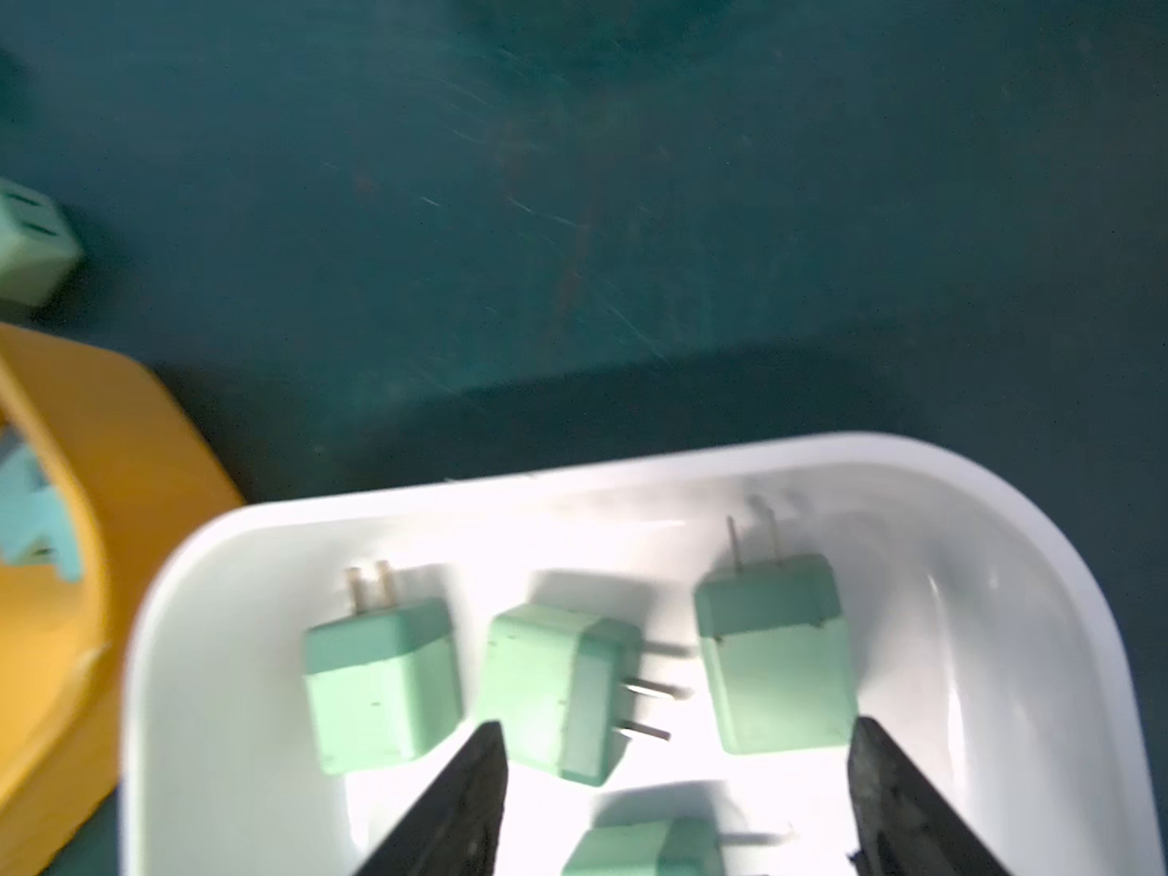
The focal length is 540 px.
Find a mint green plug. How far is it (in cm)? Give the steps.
Location: (770, 610)
Edge pixels: (707, 670), (848, 646)
Apparent size = √((848 - 707)² + (670 - 646)²) = 143 px
Real size ≈ 4.0 cm
Depth = focal length × real size / apparent size = 540 × 4.0 / 143 = 15.1 cm
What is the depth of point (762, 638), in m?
0.152
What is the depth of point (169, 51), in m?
0.248
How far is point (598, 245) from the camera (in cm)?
20.0
